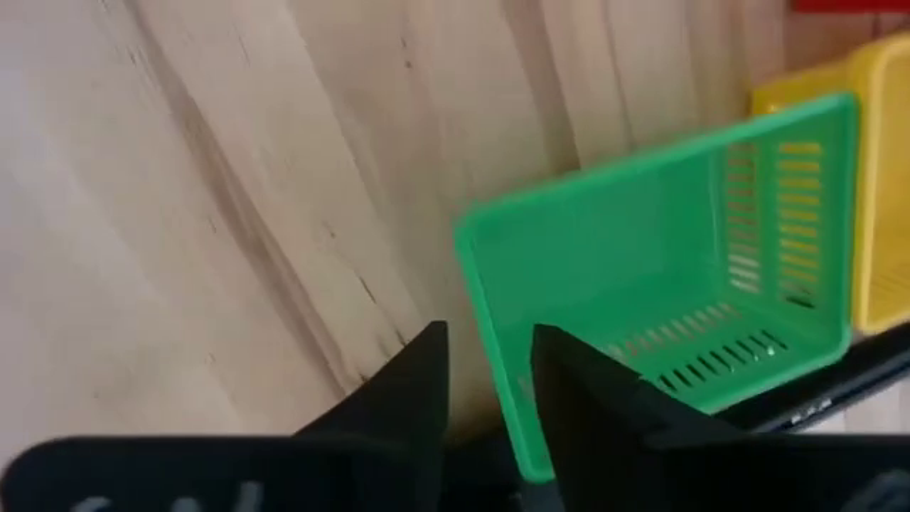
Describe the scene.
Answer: A green plastic basket with slotted sides sits on a light wooden surface, next to a yellow one at the right edge. The dark fingers of a gripper reach in from the bottom, and a bit of something red shows in the top right corner.
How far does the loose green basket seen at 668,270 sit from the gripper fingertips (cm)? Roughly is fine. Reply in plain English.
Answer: Roughly 17 centimeters.
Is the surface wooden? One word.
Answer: Yes
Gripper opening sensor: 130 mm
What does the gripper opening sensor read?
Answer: 130 mm
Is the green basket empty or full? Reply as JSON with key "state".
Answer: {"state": "empty"}
